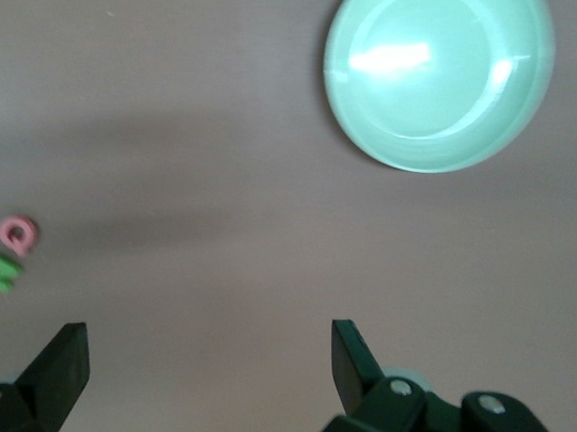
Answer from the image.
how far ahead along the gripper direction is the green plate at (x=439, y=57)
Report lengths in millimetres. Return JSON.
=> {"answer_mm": 236}
